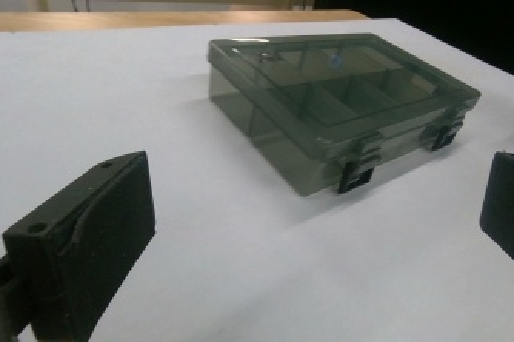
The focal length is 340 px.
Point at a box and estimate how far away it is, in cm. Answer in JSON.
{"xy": [337, 102], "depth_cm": 22.6}
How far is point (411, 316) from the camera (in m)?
0.163
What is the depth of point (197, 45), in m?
0.348
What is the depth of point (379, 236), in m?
0.199
